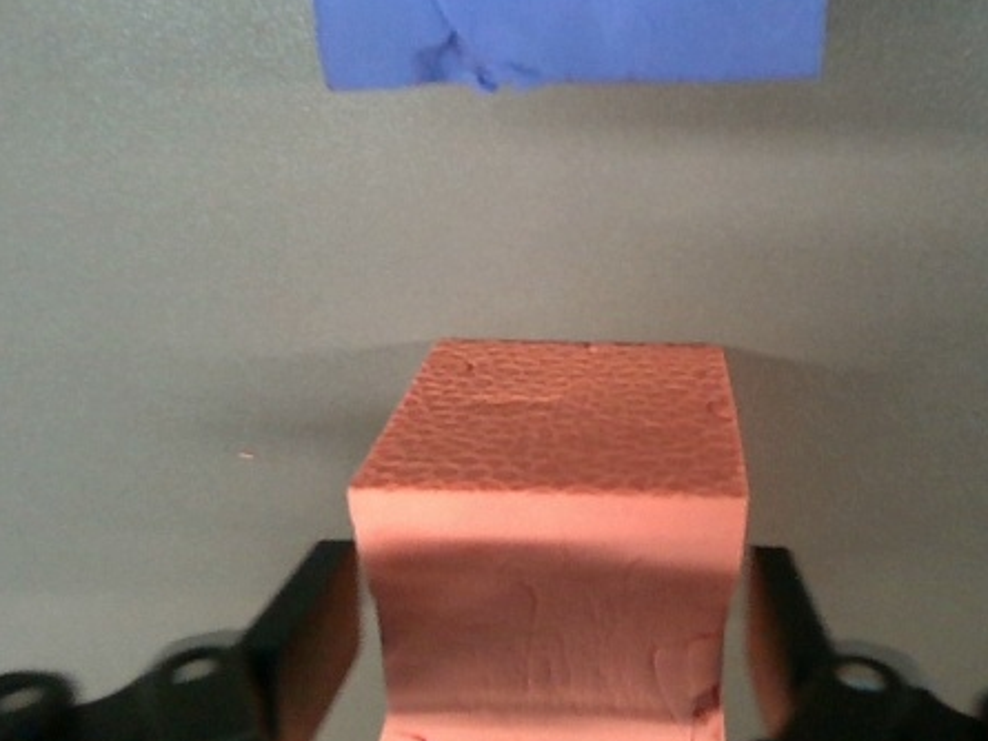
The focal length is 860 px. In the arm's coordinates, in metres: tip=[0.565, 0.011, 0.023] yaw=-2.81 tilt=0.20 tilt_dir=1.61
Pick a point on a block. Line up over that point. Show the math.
Block: at (547, 500)
Spot straight below the gripper: (552, 611)
Gap right in the picture: about 0.005 m
Gap up in the picture: about 0.042 m
Picture right, in the arm's axes = (cos(yaw), sin(yaw)) = (cos(-2.81), sin(-2.81)) = (-0.946, -0.326)
Picture up, in the arm's axes = (-sin(yaw), cos(yaw)) = (0.326, -0.946)
Move = gap right * picture right + gap up * picture up = 0.005 * (-0.946, -0.326) + 0.042 * (0.326, -0.946) = (0.009, -0.041) m
Target = tip + move = (0.565, 0.011) + (0.009, -0.041) = (0.574, -0.030) m
Length of the move = sqrt(0.009^2 + (-0.041)^2) = 0.042 m
Lined up to begin with (within 0.02 m)? 0.042 >= 0.02, so no
